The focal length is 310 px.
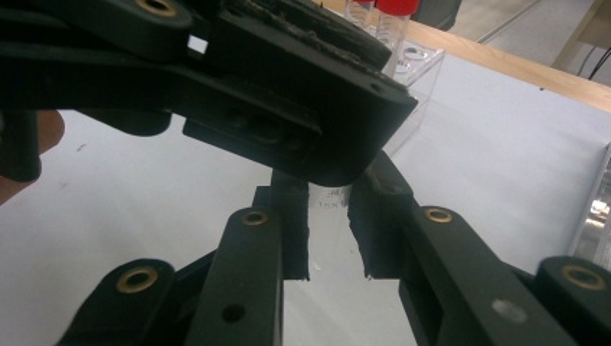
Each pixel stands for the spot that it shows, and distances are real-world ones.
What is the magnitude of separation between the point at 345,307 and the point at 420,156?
0.14 m

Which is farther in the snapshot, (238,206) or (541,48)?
(541,48)

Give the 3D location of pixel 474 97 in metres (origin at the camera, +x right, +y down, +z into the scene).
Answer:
(0.171, -0.076, 0.314)

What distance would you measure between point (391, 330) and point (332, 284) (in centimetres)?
4.0

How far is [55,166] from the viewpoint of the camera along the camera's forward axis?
0.24 m

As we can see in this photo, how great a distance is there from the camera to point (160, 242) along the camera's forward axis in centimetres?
20.2

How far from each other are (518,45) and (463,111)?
2080 millimetres

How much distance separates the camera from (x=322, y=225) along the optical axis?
213 mm

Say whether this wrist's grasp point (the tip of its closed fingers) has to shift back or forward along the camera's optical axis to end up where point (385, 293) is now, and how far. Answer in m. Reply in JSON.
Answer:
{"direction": "forward", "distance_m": 0.070}

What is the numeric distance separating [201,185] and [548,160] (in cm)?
28.0

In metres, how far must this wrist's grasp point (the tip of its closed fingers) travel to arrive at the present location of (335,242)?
0.10

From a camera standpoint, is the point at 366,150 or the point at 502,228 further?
the point at 502,228

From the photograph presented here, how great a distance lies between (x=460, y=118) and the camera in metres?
0.29

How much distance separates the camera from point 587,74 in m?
1.22

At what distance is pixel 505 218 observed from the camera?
0.22 m

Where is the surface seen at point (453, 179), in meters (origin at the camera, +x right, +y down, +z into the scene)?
(0.114, 0.005, 0.241)

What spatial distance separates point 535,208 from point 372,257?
8.19 inches

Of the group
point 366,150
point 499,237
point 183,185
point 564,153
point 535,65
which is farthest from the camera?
point 535,65

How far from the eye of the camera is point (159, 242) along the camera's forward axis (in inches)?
7.97

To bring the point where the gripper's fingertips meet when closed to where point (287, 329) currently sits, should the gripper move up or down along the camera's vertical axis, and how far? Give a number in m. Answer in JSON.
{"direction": "down", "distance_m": 0.078}

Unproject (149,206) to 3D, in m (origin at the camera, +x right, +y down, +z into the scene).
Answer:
(-0.110, 0.024, 0.221)

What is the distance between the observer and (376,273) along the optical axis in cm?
8.0

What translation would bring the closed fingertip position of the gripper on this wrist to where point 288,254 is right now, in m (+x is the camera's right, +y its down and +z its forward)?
(-0.013, 0.013, -0.036)

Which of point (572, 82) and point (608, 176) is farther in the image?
point (572, 82)

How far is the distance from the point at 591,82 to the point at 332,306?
0.42 metres

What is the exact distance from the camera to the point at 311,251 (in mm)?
201

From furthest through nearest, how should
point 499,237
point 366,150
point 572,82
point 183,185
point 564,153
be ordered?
point 572,82 → point 564,153 → point 183,185 → point 499,237 → point 366,150
